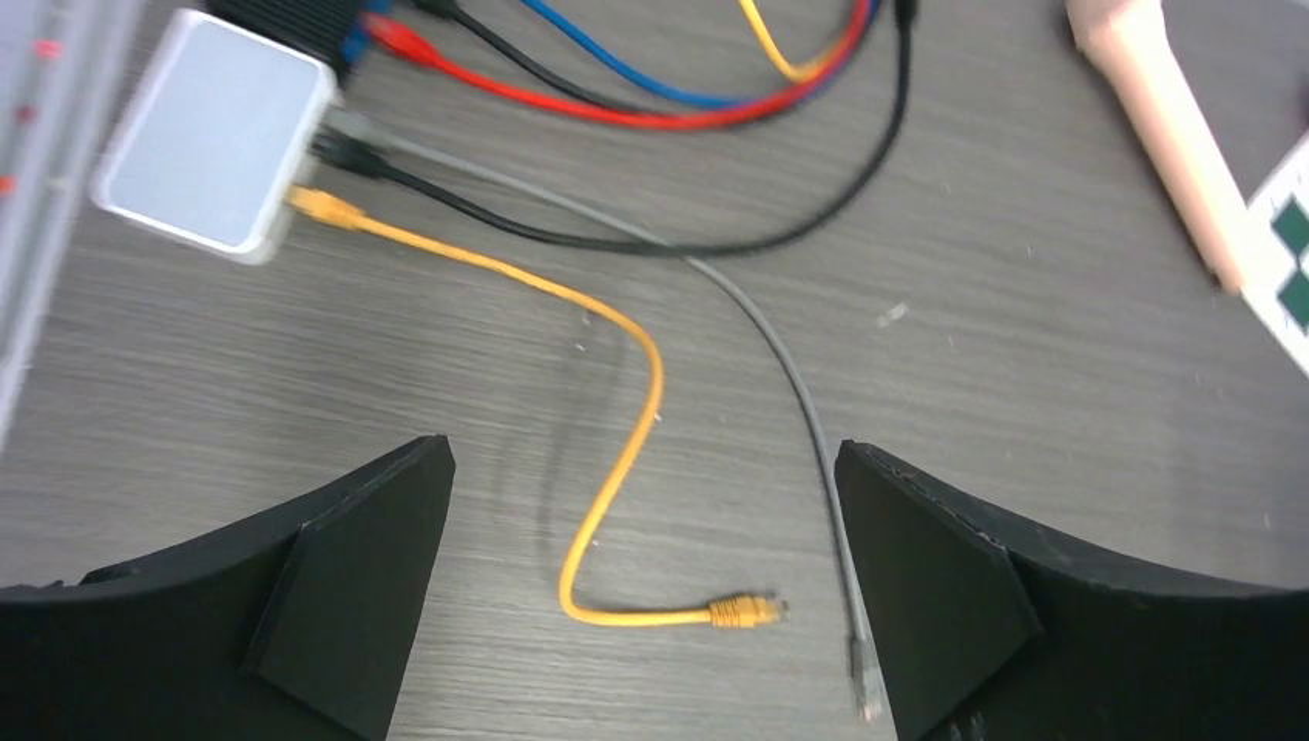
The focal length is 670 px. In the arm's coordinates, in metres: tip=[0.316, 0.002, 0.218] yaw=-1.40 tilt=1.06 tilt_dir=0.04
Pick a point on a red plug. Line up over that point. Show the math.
Red plug: pixel (392, 34)
Spot straight below the gripper: (557, 474)
Offset right in the image ~ -0.092 m
Offset up in the image ~ 0.224 m
Image right, in the arm's axes = (cos(yaw), sin(yaw)) = (cos(-1.40), sin(-1.40)) = (0.170, -0.985)
Image up, in the arm's axes = (-sin(yaw), cos(yaw)) = (0.985, 0.170)
Move = offset right * image right + offset up * image up = -0.092 * (0.170, -0.985) + 0.224 * (0.985, 0.170) = (0.205, 0.129) m
Goal = tip + move = (0.316, 0.002) + (0.205, 0.129) = (0.521, 0.131) m
Length of the move = sqrt(0.205**2 + 0.129**2) = 0.242 m
Lined up before the move (within 0.02 m)? 0.242 >= 0.02, so no
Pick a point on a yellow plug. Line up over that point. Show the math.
Yellow plug: pixel (747, 610)
Spot straight below the gripper: (557, 474)
Offset right in the image ~ 0.101 m
Offset up in the image ~ -0.070 m
Image right, in the arm's axes = (cos(yaw), sin(yaw)) = (cos(-1.40), sin(-1.40)) = (0.170, -0.985)
Image up, in the arm's axes = (-sin(yaw), cos(yaw)) = (0.985, 0.170)
Move = offset right * image right + offset up * image up = 0.101 * (0.170, -0.985) + (-0.070) * (0.985, 0.170) = (-0.052, -0.111) m
Goal = tip + move = (0.316, 0.002) + (-0.052, -0.111) = (0.264, -0.109) m
Length of the move = sqrt((-0.052)**2 + (-0.111)**2) = 0.123 m
Lined up before the move (within 0.02 m)? 0.123 >= 0.02, so no
